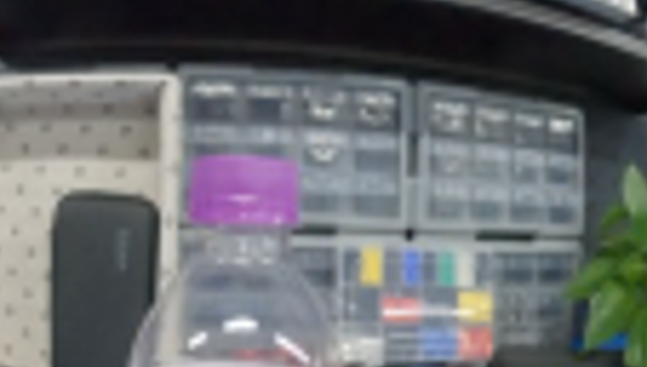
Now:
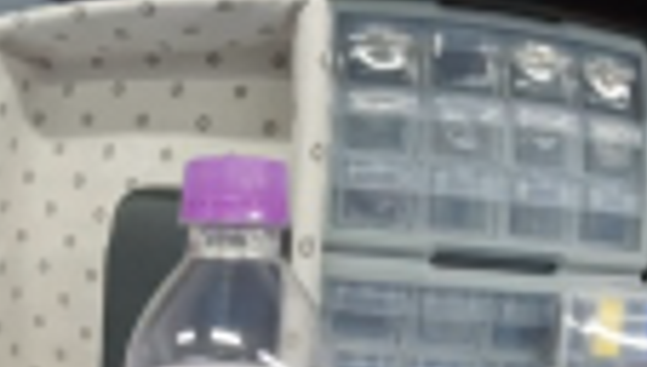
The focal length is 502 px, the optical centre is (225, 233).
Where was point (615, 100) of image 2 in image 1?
[378, 121]
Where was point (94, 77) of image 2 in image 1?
[29, 119]
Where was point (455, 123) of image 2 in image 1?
[262, 144]
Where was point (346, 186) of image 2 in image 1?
[193, 187]
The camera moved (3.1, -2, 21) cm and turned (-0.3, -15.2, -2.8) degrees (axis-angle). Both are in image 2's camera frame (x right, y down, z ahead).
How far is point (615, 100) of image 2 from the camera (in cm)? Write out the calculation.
Same point in image 1: (378, 121)
Lens distortion: too large to triangulate
Depth ≈ 28.2 cm
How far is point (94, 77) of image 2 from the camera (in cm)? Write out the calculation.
Same point in image 1: (29, 119)
Lens distortion: too large to triangulate
Depth ≈ 37.0 cm
